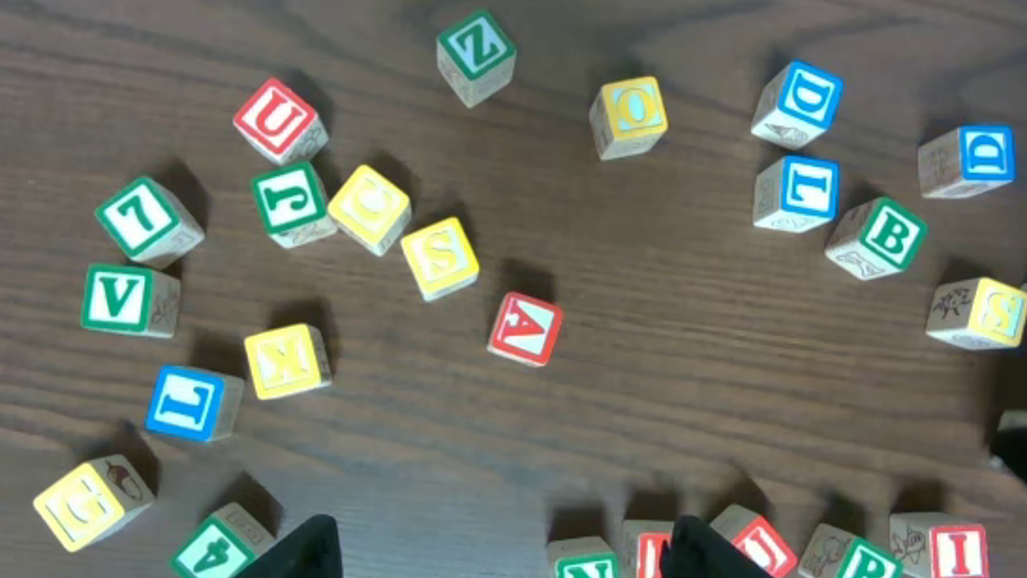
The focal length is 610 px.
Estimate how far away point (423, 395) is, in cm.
31.9
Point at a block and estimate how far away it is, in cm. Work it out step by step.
Location: (100, 496)
Endpoints: (72, 472), (115, 531)
Apparent span = √((115 - 72)² + (531 - 472)²) = 73 px
Real span ≈ 3.3 cm
Distance from the camera = focal length × real span / apparent span = 610 × 3.3 / 73 = 27.6 cm
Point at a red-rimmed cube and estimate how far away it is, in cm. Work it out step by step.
Location: (524, 333)
Endpoints: (516, 359), (536, 298)
Apparent span = √((536 - 516)² + (359 - 298)²) = 64 px
Real span ≈ 3.1 cm
Distance from the camera = focal length × real span / apparent span = 610 × 3.1 / 64 = 29.5 cm
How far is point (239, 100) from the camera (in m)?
0.323
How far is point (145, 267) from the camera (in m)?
0.309
